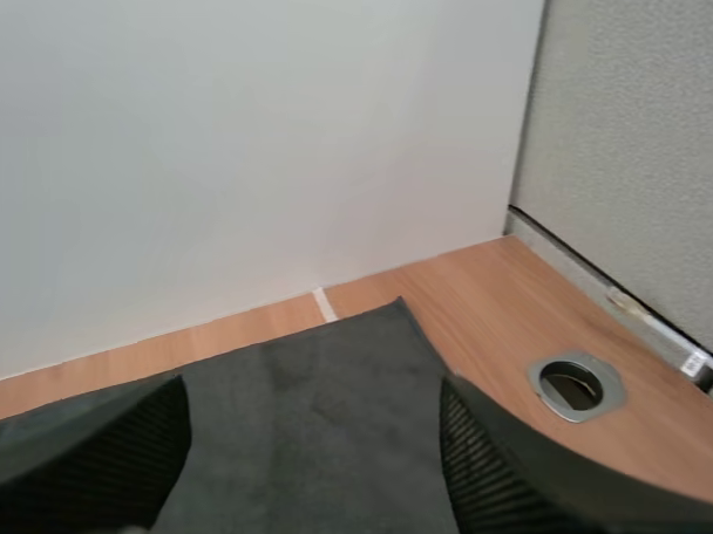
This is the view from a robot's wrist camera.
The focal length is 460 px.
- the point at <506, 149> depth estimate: 53.2 cm
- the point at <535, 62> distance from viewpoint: 50.6 cm
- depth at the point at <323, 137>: 42.3 cm
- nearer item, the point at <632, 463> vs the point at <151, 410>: The point at <151, 410>
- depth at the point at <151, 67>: 33.1 cm
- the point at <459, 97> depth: 46.2 cm
